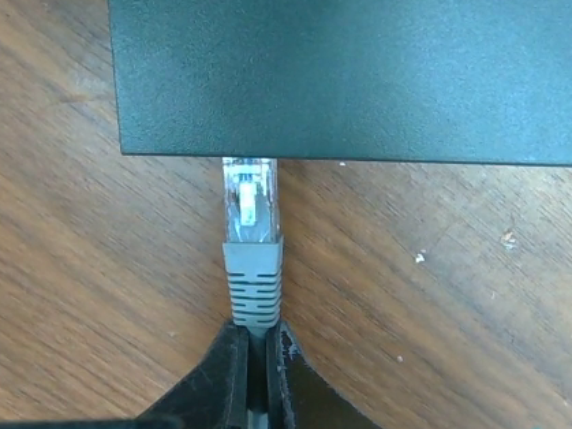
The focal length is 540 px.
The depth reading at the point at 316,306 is 146mm.
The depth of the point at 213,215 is 141mm.
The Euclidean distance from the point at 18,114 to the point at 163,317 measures 66mm.
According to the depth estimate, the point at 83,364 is 157mm from the camera.
